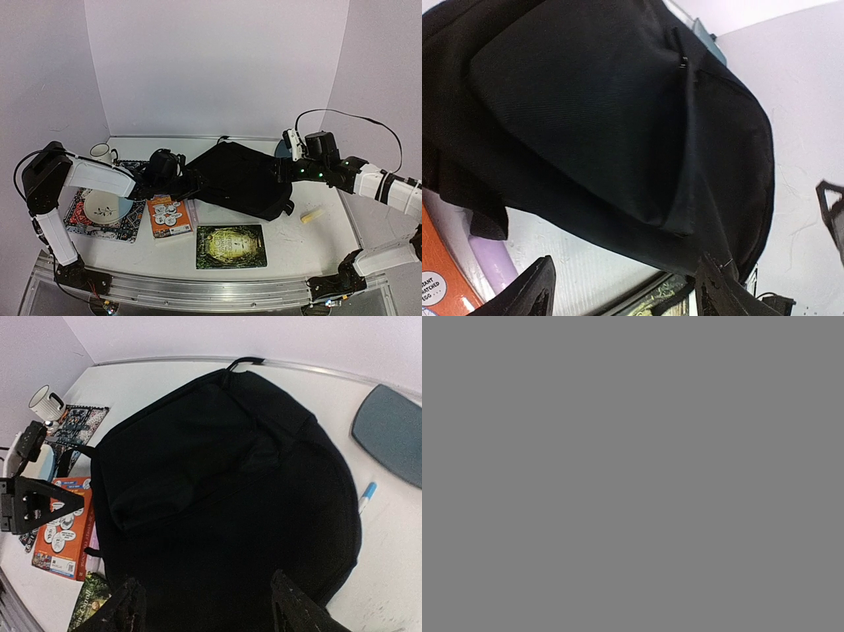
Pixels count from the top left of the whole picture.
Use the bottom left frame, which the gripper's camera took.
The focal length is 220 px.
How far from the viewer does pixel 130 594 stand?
83 mm

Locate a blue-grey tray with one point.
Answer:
[389,434]

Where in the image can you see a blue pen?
(367, 495)
